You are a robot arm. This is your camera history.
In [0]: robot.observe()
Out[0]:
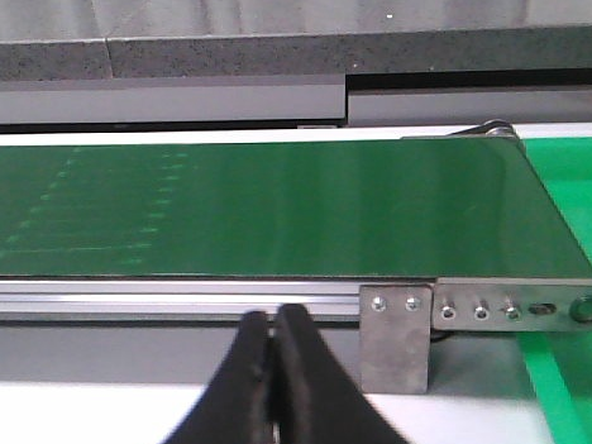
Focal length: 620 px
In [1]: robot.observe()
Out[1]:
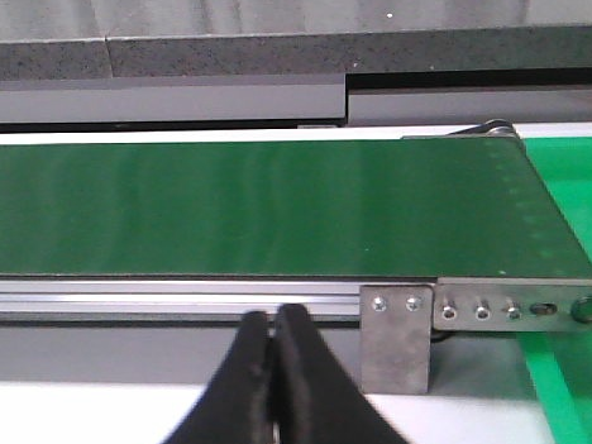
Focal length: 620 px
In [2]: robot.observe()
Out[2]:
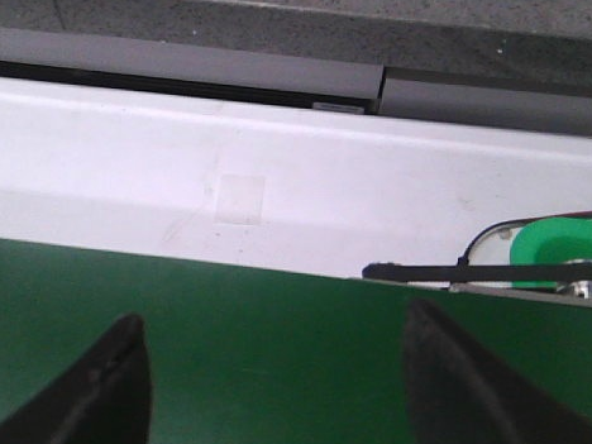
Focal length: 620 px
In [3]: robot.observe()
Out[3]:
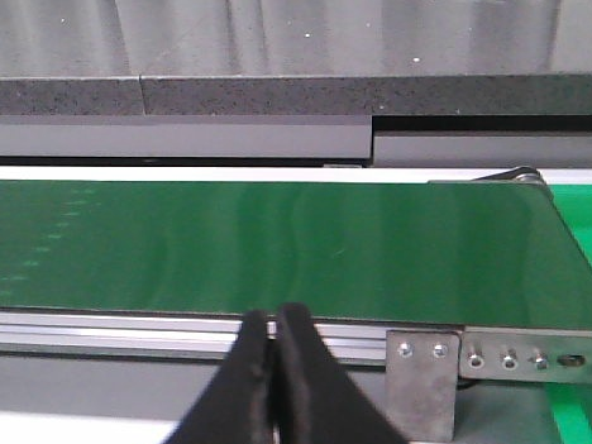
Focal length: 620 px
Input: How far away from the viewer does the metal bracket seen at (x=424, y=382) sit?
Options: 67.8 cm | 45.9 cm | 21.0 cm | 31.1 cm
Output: 31.1 cm
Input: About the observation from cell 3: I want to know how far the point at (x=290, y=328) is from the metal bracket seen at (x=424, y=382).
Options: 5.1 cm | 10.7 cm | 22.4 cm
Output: 22.4 cm
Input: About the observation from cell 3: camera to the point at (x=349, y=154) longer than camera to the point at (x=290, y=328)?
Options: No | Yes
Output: Yes
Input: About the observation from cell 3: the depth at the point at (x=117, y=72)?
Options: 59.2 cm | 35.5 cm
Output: 59.2 cm
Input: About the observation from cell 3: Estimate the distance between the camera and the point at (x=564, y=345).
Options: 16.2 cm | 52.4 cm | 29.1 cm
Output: 29.1 cm
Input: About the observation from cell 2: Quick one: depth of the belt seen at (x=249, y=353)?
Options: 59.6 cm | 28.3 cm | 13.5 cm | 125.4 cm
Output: 28.3 cm
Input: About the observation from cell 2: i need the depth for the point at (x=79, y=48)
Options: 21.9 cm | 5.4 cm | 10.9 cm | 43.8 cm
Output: 43.8 cm
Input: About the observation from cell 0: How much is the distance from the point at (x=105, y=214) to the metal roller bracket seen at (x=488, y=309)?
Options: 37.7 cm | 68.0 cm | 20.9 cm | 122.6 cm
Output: 20.9 cm
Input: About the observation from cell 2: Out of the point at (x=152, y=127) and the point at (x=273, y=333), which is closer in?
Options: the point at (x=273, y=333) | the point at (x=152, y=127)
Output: the point at (x=273, y=333)
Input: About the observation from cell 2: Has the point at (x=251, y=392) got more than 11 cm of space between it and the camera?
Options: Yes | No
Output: Yes
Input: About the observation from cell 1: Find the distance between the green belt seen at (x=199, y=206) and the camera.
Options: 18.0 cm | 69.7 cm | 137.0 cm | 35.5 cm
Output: 35.5 cm
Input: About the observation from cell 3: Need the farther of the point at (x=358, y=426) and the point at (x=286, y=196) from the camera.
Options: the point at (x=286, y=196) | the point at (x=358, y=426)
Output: the point at (x=286, y=196)
